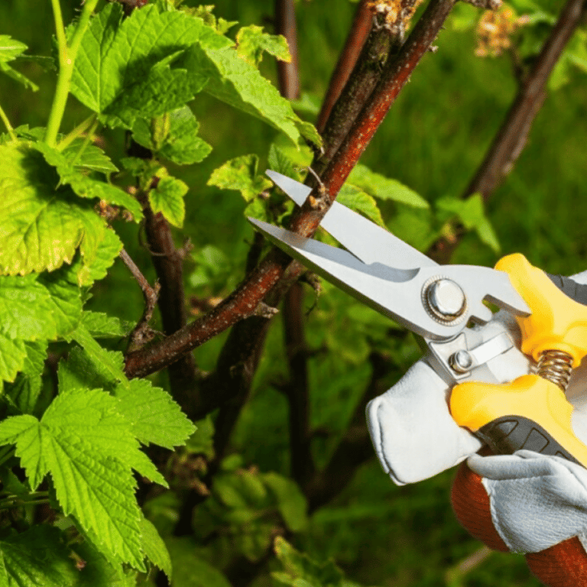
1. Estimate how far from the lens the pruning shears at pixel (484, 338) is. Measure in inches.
20.3 in
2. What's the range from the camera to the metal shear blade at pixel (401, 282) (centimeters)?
49.6 cm
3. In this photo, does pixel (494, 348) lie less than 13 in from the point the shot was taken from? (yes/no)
No
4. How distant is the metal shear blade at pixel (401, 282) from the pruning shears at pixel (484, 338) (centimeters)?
3.9 cm
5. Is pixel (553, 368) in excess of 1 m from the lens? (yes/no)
No
